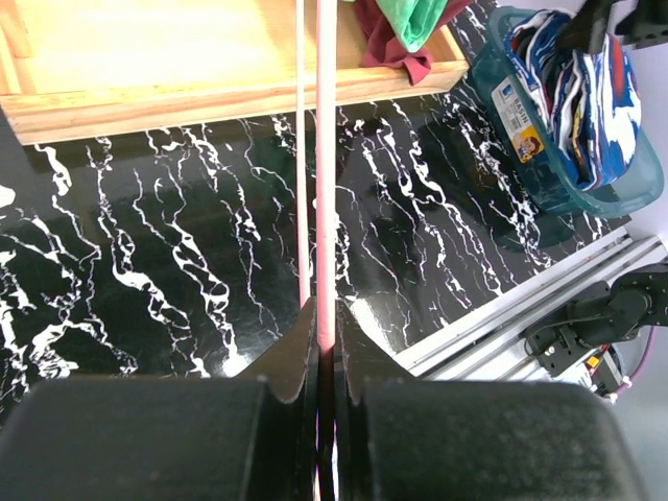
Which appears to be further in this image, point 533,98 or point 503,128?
point 503,128

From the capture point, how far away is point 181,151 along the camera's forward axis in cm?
43.7

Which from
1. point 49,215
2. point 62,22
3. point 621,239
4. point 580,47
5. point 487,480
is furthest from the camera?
point 621,239

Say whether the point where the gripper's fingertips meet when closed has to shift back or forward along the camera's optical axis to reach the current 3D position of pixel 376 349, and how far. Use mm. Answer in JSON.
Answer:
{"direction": "back", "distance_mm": 49}

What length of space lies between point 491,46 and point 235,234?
0.491 m

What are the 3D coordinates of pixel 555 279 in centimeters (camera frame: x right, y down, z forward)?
(32.5, 3.7, 59.6)

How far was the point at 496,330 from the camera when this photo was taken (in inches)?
20.55

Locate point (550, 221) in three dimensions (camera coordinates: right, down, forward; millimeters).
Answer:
(337, -51, 633)

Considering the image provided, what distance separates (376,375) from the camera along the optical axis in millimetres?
84

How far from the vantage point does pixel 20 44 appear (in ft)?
1.266

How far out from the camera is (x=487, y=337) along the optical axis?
1.681ft

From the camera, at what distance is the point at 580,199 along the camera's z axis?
1.797ft

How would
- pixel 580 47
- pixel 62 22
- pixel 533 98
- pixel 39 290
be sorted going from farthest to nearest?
pixel 533 98 > pixel 580 47 > pixel 62 22 > pixel 39 290

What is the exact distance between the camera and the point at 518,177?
2.091ft

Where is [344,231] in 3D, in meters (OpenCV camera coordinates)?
(0.011, -0.027, 0.482)

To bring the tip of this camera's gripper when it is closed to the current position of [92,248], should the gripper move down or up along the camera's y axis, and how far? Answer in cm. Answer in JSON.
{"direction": "up", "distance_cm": 2.4}

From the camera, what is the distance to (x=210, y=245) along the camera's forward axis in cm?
41.5

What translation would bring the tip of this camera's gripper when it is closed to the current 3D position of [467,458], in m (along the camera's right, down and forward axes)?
(0.013, -0.002, -0.115)

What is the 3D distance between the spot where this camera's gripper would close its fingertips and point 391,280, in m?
0.342

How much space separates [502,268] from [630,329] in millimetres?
161

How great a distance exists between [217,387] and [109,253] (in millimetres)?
390

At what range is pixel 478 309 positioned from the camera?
20.49 inches

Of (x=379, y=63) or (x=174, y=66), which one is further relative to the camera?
(x=379, y=63)

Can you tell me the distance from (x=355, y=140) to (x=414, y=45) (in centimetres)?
13.2

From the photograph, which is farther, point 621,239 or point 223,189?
point 621,239

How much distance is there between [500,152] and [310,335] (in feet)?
2.053

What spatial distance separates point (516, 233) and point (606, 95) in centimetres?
21.6
